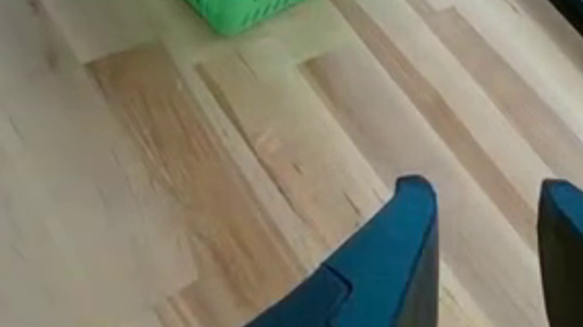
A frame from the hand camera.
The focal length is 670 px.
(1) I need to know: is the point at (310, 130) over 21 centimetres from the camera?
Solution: yes
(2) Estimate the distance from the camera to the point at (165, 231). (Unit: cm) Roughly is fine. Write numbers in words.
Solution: thirty centimetres
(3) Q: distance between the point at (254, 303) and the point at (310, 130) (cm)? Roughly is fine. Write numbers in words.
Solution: nine centimetres
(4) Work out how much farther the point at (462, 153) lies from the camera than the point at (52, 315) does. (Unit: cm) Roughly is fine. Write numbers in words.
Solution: seven centimetres
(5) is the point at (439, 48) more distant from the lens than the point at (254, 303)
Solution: yes
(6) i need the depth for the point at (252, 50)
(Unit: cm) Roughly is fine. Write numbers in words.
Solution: thirty-six centimetres
